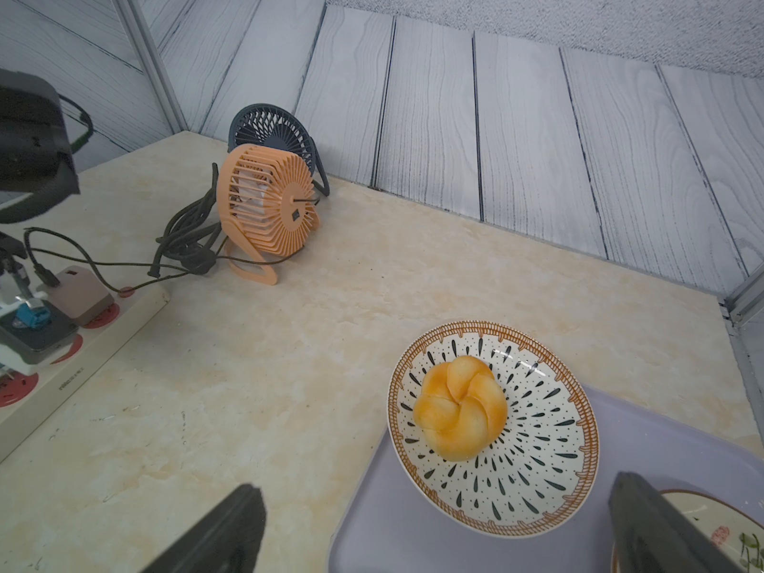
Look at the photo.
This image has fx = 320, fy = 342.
Q1. How far left/right must the TCP travel to sit in line with the dotted plate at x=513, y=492?
A1. right 8.0 cm

Q2. How far does the arm still need to advance before the fingertips are even with the dotted plate?
A2. 12.2 cm

Q3. How should I move, left or right, to get my gripper in line with the orange fan?
A3. left

Q4. How far in the gripper's pointing direction does the orange fan lie beyond the fingertips?
A4. 33.2 cm

Q5. In the camera's picture, would you move the gripper up or down to point at the dotted plate?
A5. down

